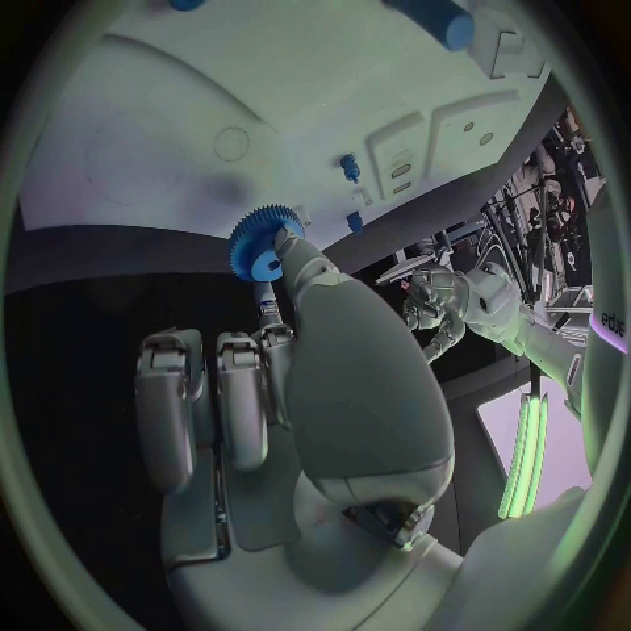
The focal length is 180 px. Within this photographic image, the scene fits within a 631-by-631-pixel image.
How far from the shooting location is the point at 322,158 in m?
0.125

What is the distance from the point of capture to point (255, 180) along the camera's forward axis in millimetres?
123

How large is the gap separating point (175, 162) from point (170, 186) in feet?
0.058

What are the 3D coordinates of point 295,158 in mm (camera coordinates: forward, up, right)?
(116, 97, -12)

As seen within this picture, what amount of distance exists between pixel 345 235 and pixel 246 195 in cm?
21.0

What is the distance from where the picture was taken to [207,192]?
0.360 feet

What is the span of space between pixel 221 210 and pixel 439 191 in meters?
0.333

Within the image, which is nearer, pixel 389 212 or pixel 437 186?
pixel 437 186

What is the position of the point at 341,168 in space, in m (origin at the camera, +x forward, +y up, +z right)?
(0.143, 0.110, 0.028)

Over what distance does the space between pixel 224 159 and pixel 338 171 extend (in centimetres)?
10.3

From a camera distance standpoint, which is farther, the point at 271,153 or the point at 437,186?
the point at 437,186

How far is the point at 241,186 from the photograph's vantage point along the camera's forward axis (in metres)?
0.121

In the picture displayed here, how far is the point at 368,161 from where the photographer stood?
5.56 inches

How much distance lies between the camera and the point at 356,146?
0.397ft

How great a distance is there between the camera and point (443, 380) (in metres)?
2.283

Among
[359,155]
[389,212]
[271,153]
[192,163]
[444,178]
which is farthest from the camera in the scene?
[389,212]

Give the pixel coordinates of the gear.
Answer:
(263, 245)

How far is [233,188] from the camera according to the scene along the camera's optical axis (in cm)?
11.9
